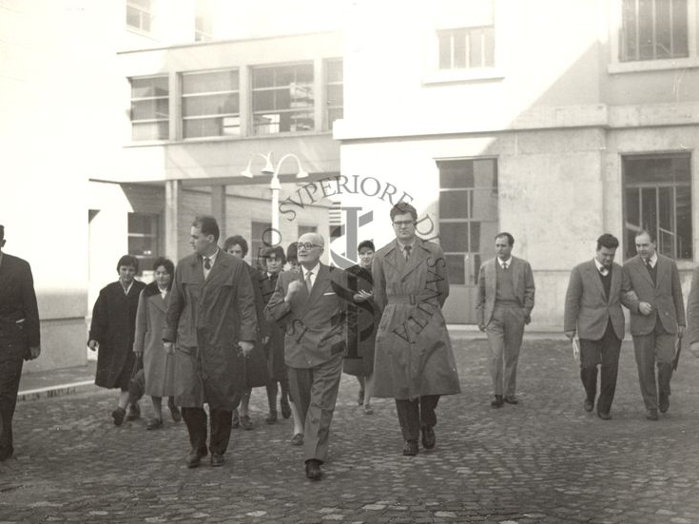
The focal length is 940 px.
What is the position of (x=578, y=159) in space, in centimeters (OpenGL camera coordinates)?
(491, 220, -2008)

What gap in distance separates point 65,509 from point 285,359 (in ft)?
7.22

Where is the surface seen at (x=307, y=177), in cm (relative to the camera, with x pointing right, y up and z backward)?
(-131, 266, -2944)

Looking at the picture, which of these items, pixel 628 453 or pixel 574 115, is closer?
pixel 628 453

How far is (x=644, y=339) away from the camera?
9772mm

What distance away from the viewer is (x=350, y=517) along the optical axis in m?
5.56

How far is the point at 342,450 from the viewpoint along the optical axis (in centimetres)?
794

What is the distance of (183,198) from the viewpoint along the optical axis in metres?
32.6

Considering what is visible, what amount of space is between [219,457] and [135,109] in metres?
26.6

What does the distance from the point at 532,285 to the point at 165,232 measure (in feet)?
75.4

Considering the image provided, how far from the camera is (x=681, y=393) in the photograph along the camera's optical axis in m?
11.3

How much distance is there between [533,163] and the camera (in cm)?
2046

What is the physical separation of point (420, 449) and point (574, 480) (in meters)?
1.72

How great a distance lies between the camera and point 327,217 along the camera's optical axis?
125ft

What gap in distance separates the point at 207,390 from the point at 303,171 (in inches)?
850

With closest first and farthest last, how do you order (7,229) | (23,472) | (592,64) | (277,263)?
(23,472) < (277,263) < (7,229) < (592,64)

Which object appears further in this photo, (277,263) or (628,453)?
(277,263)

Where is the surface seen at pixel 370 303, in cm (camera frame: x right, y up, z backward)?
(21, -42, -929)

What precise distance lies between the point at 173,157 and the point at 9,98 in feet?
61.3

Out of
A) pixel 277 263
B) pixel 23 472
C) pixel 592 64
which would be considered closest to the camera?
pixel 23 472

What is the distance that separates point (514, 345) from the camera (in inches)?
432

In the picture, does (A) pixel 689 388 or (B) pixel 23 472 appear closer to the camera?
(B) pixel 23 472

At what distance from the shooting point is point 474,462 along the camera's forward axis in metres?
7.27
